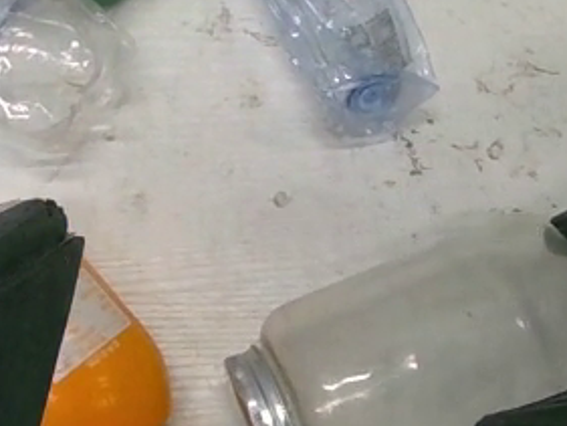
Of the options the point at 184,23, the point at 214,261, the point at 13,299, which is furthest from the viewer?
the point at 184,23

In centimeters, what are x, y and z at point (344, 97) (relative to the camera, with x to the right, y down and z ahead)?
(2.5, -4.7, 35.4)

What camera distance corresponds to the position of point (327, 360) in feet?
1.015

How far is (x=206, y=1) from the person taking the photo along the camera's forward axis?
15.57 inches

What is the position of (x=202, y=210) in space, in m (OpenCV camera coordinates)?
(-0.033, -0.002, 0.368)

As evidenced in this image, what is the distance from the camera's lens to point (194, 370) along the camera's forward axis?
0.350 meters

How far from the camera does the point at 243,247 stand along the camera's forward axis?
36.5 cm

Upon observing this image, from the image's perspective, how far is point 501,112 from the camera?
0.393m

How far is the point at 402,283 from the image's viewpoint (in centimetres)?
33.6

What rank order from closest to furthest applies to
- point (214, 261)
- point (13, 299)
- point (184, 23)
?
point (13, 299) → point (214, 261) → point (184, 23)

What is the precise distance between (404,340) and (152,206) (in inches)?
4.70

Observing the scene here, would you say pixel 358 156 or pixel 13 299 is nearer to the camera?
pixel 13 299

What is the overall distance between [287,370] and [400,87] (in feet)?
0.424

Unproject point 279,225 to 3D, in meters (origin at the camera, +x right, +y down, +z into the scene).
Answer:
(-0.001, 0.004, 0.369)

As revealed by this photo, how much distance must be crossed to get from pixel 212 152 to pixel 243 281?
0.187ft

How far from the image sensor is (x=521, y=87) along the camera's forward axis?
15.61 inches

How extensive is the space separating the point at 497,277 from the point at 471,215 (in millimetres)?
46

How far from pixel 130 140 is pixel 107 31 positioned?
0.053m

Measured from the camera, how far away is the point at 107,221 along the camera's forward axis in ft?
1.193

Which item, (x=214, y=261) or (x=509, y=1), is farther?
(x=509, y=1)

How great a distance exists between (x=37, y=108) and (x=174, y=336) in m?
0.102

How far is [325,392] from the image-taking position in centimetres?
30.4
